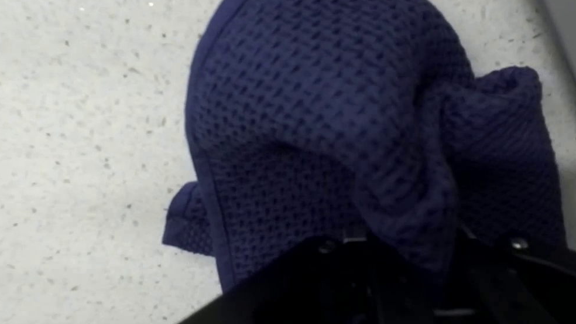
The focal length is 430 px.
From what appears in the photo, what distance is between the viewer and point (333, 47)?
0.11 meters

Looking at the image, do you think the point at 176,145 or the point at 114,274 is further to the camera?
the point at 114,274

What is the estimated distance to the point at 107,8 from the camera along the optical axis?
0.17 meters

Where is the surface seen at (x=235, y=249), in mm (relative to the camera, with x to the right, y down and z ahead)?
(-19, 32, 155)

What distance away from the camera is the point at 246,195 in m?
0.15

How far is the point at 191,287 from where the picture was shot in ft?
0.69

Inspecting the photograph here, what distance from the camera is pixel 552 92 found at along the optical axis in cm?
16.6

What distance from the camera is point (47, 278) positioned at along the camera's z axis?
21.7cm

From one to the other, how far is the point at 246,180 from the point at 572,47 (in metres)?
0.12

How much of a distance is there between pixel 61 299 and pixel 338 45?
0.19 m

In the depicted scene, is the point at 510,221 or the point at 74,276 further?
the point at 74,276

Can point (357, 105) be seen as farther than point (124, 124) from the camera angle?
No

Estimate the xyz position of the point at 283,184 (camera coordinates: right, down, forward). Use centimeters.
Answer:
(-0.2, 0.7, 14.3)

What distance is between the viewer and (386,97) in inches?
4.19

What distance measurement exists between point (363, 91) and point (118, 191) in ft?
0.45

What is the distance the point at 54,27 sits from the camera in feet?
0.59

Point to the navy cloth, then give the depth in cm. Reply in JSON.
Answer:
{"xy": [312, 82], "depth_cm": 11.1}

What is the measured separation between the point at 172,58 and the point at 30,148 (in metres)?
0.08
